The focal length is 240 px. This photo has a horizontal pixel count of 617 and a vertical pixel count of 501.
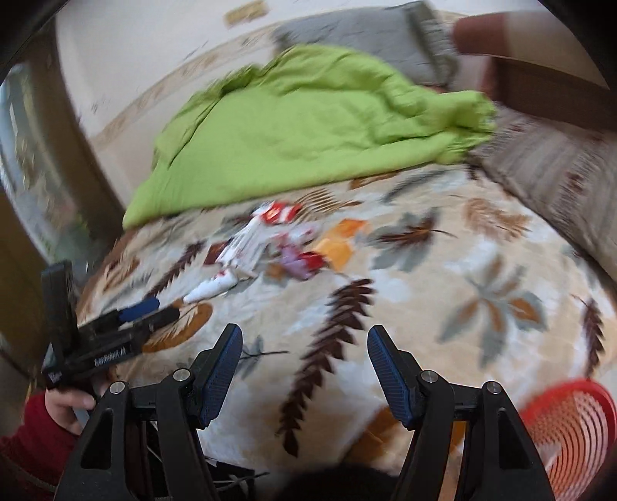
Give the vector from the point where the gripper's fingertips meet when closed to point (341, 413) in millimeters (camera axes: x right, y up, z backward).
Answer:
(35, -106, -68)

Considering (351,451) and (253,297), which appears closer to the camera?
(351,451)

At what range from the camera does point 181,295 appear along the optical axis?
1.304 feet

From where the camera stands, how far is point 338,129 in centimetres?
58.5

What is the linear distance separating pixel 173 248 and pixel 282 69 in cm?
70.2

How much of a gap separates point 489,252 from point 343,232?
23.5 cm

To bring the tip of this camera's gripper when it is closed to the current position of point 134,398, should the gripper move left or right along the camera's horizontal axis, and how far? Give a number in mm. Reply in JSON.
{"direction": "left", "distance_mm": 62}

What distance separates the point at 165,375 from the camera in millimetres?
274

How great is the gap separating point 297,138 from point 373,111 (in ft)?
0.764

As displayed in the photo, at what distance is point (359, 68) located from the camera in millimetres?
509

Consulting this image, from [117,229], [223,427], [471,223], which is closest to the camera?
[223,427]

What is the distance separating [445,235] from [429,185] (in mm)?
177

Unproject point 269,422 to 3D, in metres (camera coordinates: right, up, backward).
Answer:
(-0.037, -0.164, -0.209)

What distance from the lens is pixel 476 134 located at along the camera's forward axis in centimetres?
41.3

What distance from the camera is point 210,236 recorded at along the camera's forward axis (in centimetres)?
53.3

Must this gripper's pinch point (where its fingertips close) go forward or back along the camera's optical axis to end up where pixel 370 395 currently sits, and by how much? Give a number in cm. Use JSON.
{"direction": "forward", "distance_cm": 7.1}

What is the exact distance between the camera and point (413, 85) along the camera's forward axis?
49.1 centimetres

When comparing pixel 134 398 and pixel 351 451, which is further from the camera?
pixel 351 451

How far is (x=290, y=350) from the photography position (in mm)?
263

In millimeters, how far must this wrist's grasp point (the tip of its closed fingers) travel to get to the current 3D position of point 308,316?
168

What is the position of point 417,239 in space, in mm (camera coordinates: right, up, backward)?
(177, 43, -340)

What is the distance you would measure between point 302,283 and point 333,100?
574 mm

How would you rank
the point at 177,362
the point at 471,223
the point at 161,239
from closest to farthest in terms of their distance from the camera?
the point at 177,362
the point at 471,223
the point at 161,239

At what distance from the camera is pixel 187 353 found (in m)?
0.294

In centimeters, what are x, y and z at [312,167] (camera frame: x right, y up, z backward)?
(2.1, 24.9, -55.9)

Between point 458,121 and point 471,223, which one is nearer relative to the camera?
point 471,223

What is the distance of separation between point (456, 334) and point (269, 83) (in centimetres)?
93.4
